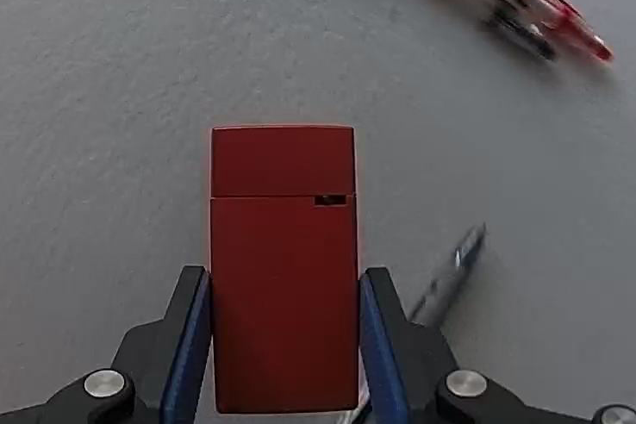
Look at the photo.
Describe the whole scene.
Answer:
A red rectangular object that looks like a flip-top lighter sits between the two jaws of a gripper, above a plain grey surface. A blurry, pen-like object with a pointed tip lies behind the right jaw. More blurry red and dark pen-like items are in the top right corner.
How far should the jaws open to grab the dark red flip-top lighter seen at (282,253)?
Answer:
3.3 cm
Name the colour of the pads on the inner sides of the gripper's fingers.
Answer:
Dark blue.
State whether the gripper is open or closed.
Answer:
The gripper is partly open, with its jaws on either side of a red object.
